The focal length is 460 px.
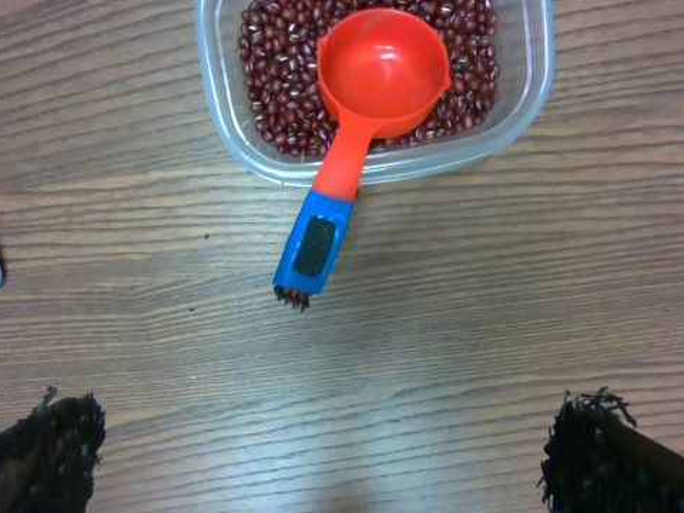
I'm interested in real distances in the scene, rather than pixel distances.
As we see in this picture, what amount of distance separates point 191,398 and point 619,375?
11.44 inches

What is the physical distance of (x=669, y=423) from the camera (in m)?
0.32

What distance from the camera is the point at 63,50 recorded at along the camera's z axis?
0.28m

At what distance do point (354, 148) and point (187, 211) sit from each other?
135 millimetres

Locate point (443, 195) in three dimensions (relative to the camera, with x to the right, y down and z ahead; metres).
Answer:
(0.064, -0.038, 0.291)

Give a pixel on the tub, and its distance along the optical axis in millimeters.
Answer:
[218,100], 213 millimeters

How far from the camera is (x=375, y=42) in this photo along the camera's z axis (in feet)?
0.80

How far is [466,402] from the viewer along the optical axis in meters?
0.32

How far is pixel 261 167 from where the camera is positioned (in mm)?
218

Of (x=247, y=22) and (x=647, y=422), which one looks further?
(x=647, y=422)

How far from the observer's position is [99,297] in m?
0.31

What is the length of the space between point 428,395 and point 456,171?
0.15 meters

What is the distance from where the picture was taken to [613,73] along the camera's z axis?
276mm

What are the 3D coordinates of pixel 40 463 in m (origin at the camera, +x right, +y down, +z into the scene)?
(-0.050, 0.034, 0.074)

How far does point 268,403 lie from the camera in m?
0.32

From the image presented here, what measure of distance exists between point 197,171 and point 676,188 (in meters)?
0.30

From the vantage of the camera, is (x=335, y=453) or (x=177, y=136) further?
(x=335, y=453)

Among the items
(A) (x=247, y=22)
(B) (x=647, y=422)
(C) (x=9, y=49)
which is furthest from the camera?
(B) (x=647, y=422)
